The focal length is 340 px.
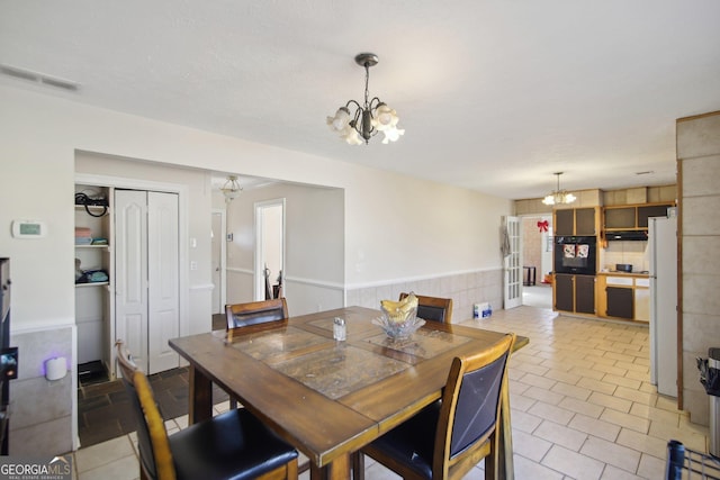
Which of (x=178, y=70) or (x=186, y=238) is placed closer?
(x=178, y=70)

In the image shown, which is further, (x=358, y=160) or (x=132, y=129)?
(x=358, y=160)

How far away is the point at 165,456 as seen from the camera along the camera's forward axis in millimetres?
1132

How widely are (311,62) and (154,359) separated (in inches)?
135

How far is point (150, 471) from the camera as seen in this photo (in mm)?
1299

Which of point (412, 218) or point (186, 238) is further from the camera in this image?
point (412, 218)

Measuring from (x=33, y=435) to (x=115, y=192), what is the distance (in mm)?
2094

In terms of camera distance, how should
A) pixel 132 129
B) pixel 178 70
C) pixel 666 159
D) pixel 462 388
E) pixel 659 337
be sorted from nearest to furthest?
pixel 462 388 → pixel 178 70 → pixel 132 129 → pixel 659 337 → pixel 666 159

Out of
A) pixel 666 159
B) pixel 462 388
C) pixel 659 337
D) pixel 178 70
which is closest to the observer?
pixel 462 388

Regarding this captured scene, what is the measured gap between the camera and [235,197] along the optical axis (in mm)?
5742

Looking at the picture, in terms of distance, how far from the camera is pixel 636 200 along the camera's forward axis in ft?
19.8

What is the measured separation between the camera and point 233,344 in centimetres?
189

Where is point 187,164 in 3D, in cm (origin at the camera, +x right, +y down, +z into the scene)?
(-143, -62, 285)

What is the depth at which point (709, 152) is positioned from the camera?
2.64 metres

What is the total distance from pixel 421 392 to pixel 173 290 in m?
3.31

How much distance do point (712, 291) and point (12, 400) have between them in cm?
489

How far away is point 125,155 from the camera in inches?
99.7

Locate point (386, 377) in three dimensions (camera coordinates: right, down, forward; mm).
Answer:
(113, 585, 1469)

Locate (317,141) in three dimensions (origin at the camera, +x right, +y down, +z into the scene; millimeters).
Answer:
(-400, -938, 3266)

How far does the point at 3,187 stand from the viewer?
211 centimetres

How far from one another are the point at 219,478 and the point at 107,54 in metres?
2.05

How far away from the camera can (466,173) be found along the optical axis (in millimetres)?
4793

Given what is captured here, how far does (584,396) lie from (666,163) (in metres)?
3.05
